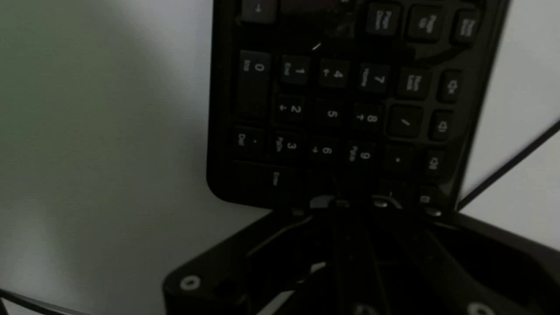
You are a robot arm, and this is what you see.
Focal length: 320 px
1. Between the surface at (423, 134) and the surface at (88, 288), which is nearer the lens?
surface at (423, 134)
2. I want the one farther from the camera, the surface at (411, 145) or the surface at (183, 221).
surface at (183, 221)
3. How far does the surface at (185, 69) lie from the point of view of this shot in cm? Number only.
17.6
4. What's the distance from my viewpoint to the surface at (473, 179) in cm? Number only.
18.7
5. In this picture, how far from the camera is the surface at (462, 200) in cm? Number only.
19.1
